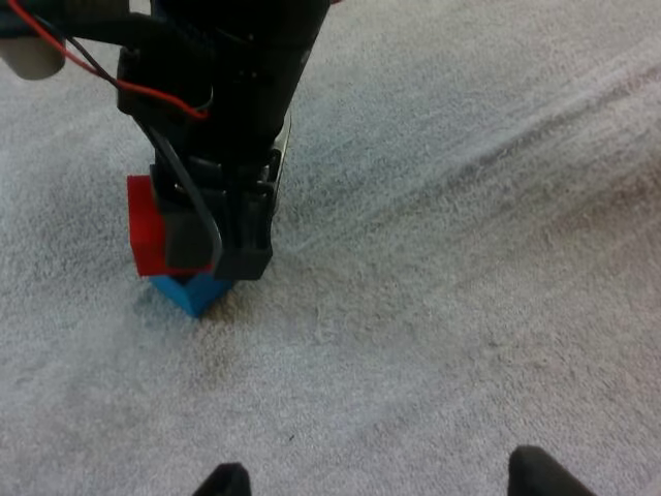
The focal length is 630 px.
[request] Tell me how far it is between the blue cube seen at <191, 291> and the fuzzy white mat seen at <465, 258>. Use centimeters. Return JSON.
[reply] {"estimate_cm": 10.9}
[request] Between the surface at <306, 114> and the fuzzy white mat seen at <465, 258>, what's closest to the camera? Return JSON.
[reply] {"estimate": "fuzzy white mat seen at <465, 258>"}
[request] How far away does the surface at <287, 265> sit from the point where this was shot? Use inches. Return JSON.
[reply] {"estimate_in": 10.1}
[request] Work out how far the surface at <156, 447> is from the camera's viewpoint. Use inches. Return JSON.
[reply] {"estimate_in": 8.6}
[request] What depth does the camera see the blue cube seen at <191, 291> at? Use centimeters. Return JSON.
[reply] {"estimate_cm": 23.7}
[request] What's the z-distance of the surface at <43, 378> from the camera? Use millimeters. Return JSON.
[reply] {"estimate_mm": 229}
